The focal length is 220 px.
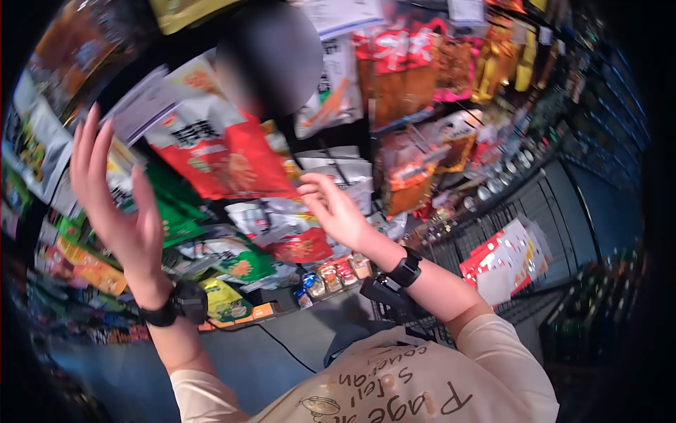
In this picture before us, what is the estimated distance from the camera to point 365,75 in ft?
1.187

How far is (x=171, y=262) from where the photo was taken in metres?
0.505

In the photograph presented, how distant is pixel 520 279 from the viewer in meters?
0.495

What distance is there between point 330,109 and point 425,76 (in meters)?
0.201

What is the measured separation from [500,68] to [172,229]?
2.664ft

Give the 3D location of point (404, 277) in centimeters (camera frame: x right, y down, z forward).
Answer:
(10.5, 10.4, 26.9)

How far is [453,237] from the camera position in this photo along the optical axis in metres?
1.100

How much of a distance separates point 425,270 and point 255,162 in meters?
0.269

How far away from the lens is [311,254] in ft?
1.933

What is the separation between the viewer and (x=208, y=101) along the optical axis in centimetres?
17.7

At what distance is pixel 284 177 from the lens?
0.307 m

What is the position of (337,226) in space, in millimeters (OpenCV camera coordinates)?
(13, 34, 282)

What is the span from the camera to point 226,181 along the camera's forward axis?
0.317m

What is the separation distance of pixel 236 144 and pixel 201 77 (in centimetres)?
9.9

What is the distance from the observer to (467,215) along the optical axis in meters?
1.099

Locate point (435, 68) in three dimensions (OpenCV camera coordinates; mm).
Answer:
(212, -260, 329)

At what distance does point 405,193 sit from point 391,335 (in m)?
0.369
